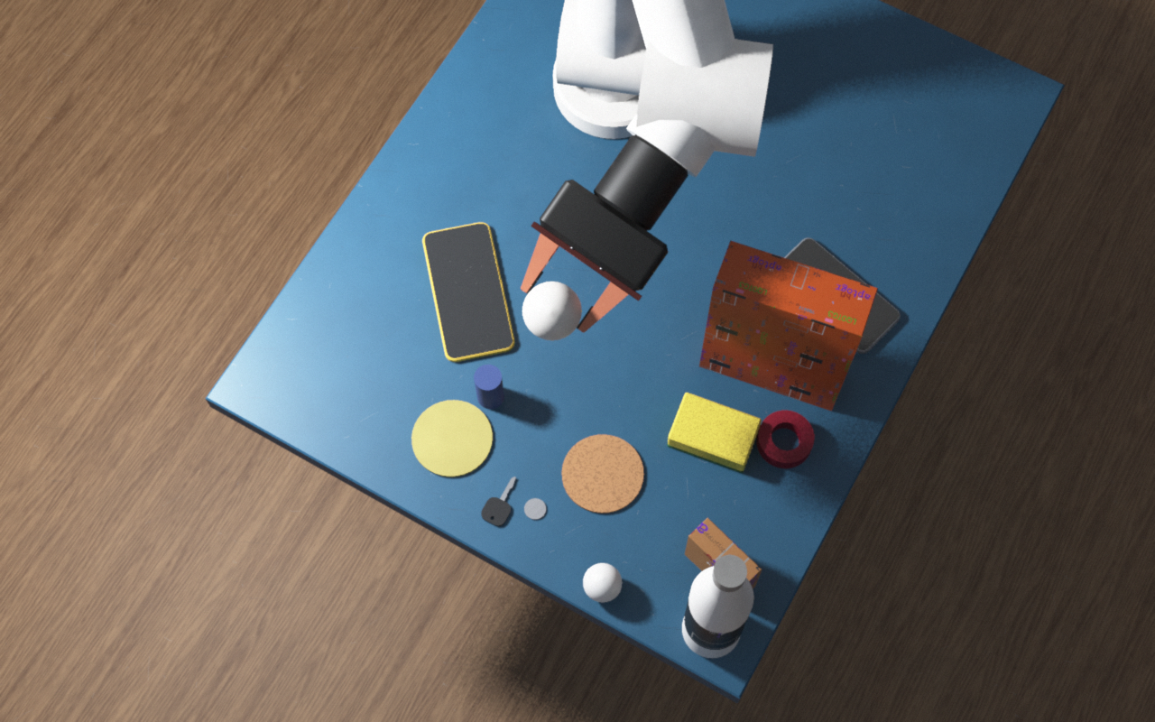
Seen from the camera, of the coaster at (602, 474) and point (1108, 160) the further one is point (1108, 160).
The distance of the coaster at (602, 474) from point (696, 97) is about 0.44 meters.
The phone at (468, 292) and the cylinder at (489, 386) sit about 0.14 meters from each other.
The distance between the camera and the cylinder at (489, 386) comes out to 1.66 meters.
